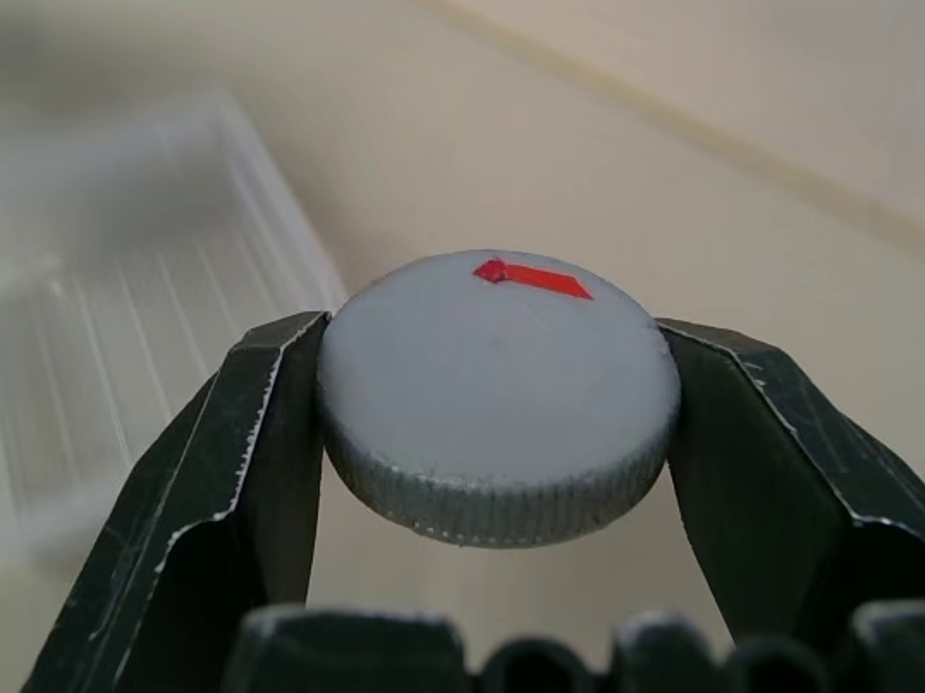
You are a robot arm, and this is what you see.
depth to the lid at (496, 391): 83 mm
the lid at (496, 391) - width: 45 mm
